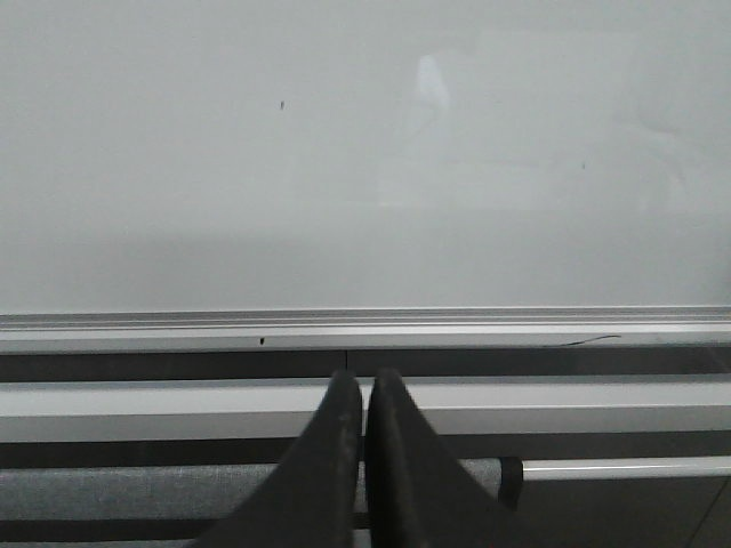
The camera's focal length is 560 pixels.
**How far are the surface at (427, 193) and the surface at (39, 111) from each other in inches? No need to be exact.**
5

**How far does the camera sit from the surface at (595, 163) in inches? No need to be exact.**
8

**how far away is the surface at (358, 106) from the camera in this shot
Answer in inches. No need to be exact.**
7

